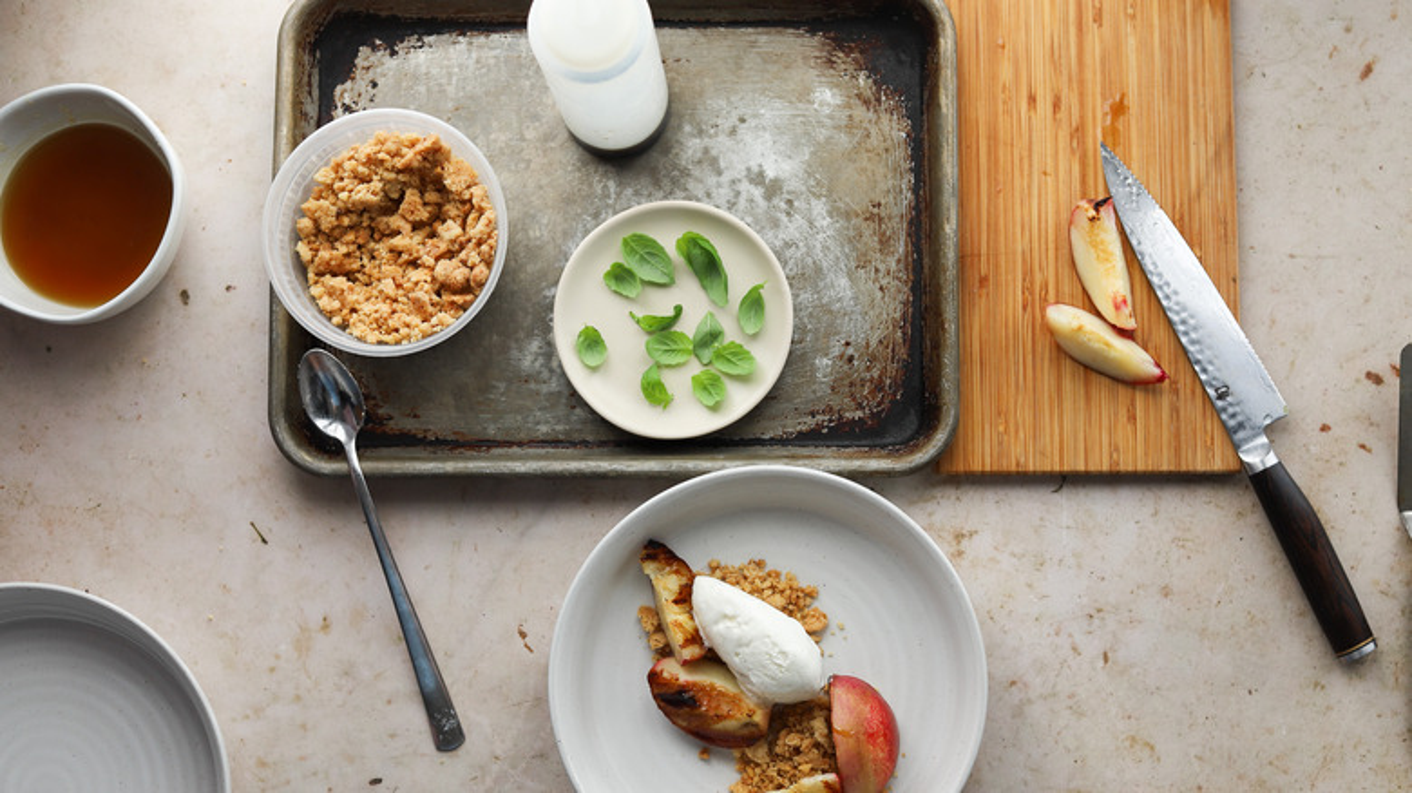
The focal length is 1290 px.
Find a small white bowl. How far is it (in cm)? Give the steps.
Location: (301, 191)
Edges: (286, 310), (440, 120)
Size in pixels = √((440 - 286)² + (310 - 120)²) = 245 px
True size ≈ 11.7 cm
Distance = focal length · true size / size in pixels = 1290 · 11.7 / 245 = 61.6 cm
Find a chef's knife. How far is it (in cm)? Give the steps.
Location: (1240, 402)
Edges: (1103, 145), (1360, 656)
Size in pixels = √((1360 - 1103)² + (656 - 145)²) = 572 px
True size ≈ 27.9 cm
Distance = focal length · true size / size in pixels = 1290 · 27.9 / 572 = 62.9 cm
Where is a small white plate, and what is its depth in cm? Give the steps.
Location: (659, 301)
Edges: (572, 382), (773, 254)
Size in pixels = √((773 - 572)² + (382 - 254)²) = 238 px
True size ≈ 11.5 cm
Distance = focal length · true size / size in pixels = 1290 · 11.5 / 238 = 62.3 cm
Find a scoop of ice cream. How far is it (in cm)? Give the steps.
Location: (757, 643)
Edges: (692, 583), (815, 694)
Size in pixels = √((815 - 692)² + (694 - 583)²) = 166 px
True size ≈ 7.4 cm
Distance = focal length · true size / size in pixels = 1290 · 7.4 / 166 = 57.5 cm
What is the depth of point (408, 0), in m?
0.640
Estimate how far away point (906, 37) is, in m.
0.637
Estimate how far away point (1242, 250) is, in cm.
64.8
